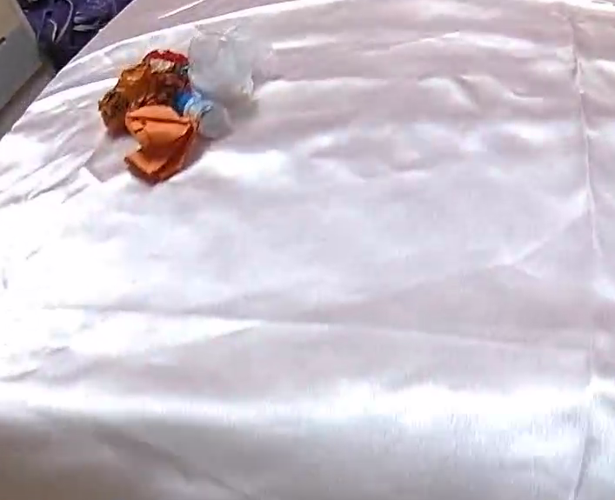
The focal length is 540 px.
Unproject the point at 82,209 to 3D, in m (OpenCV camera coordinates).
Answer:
(-0.132, -0.029, 0.299)

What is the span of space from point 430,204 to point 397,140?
51mm

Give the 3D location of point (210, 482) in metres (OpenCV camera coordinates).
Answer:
(-0.033, 0.076, 0.163)

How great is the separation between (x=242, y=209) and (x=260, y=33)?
213 millimetres

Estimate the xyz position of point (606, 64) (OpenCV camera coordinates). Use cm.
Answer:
(17.6, -12.2, 27.6)

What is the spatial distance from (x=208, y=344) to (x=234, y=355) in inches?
0.54

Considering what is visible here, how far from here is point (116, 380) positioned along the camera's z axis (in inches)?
7.93

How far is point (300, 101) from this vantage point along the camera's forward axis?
12.23 inches

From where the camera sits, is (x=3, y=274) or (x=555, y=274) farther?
(x=3, y=274)

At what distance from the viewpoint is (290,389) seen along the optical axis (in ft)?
0.584

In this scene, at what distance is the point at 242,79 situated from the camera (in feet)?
1.004

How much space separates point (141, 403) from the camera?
19.0 centimetres

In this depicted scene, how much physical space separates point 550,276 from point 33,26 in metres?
1.937

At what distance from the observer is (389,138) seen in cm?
26.4

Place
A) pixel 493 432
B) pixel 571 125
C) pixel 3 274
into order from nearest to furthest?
pixel 493 432 < pixel 571 125 < pixel 3 274

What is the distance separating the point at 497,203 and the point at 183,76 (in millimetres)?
216

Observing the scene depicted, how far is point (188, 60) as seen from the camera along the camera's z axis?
33.9 centimetres

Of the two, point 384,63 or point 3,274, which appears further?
point 384,63

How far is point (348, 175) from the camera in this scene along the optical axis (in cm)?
25.2

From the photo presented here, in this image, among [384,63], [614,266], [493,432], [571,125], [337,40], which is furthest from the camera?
[337,40]

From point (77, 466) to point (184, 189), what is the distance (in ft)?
0.503

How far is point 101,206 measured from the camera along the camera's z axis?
11.57 inches

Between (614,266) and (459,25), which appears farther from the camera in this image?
(459,25)
